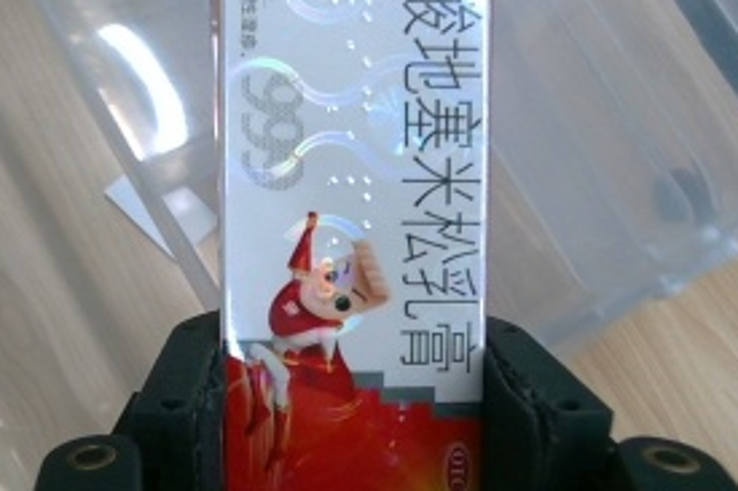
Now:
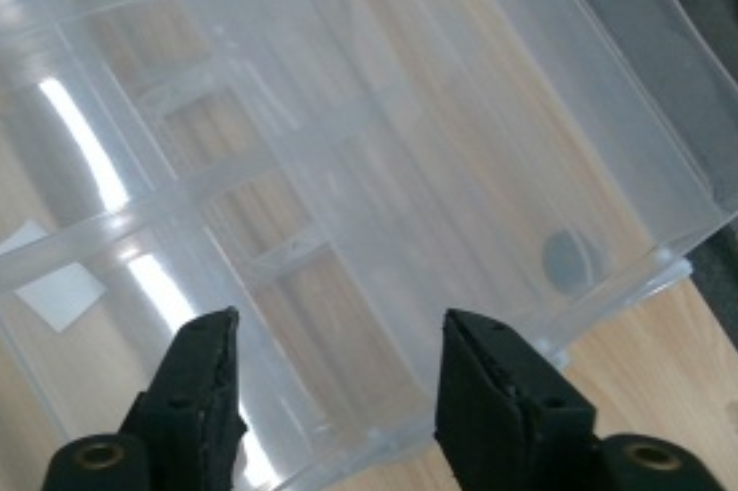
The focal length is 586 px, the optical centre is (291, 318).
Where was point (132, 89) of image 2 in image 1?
hidden
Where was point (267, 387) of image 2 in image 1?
hidden
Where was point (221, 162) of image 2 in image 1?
hidden
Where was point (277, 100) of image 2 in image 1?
hidden
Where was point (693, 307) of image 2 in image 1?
out of view
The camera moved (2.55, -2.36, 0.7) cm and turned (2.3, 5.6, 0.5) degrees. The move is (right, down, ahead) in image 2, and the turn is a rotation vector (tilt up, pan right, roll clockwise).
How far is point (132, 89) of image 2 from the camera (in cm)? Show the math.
Match in image 1: hidden, so can't triangulate
Depth by eye ≈ 33.0 cm
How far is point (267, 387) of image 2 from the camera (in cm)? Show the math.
Match in image 1: hidden, so can't triangulate
Depth by eye ≈ 30.9 cm
